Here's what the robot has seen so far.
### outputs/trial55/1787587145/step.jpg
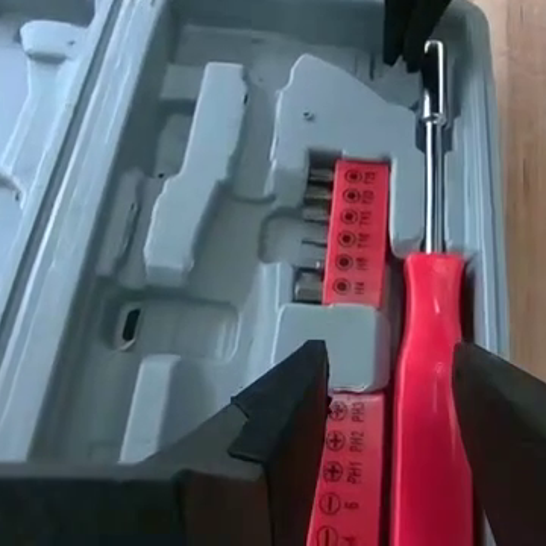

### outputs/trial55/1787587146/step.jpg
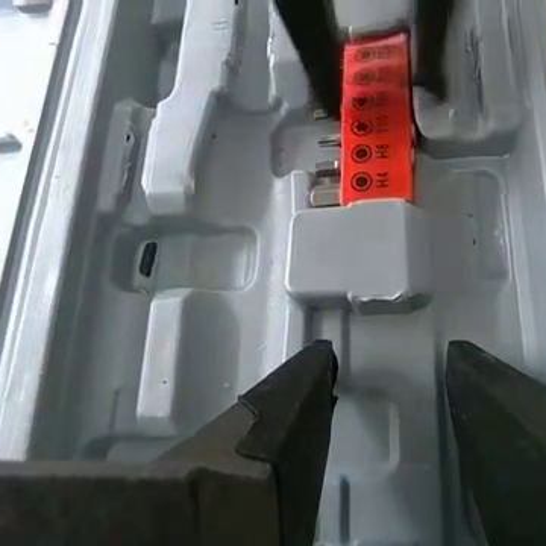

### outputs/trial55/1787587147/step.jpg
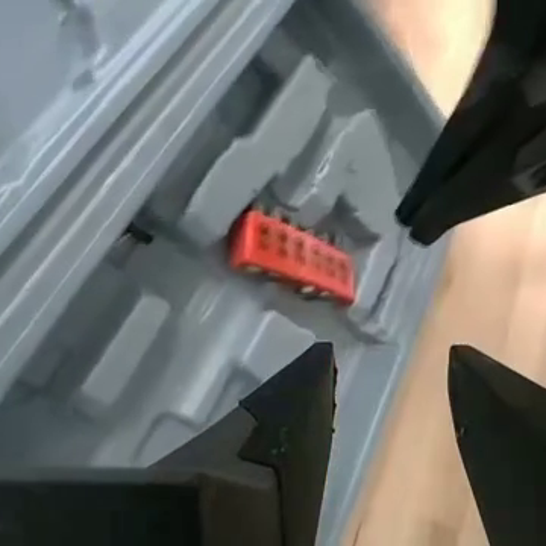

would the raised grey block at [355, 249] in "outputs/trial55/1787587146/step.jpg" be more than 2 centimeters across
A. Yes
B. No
A
